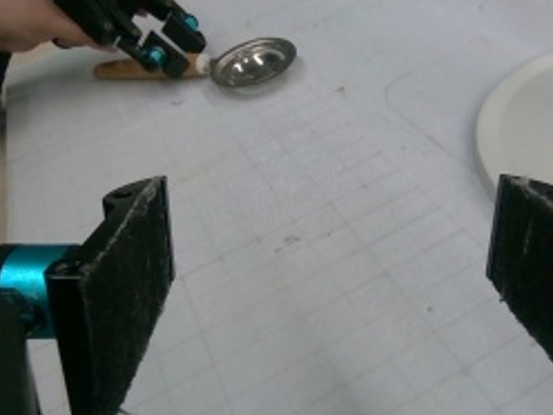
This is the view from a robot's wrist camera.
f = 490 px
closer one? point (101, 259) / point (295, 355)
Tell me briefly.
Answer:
Point (101, 259), it seems.
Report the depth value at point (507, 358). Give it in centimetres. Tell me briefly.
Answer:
Approximately 20.3 cm.
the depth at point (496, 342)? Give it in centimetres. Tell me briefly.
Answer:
Close to 20.8 cm.
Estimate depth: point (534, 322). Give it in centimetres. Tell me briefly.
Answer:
Maybe 9.3 cm.
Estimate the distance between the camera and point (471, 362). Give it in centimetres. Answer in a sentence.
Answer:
The depth is 20.5 cm.
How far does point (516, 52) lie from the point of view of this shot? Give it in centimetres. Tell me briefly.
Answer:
Roughly 34.8 cm from the viewpoint.
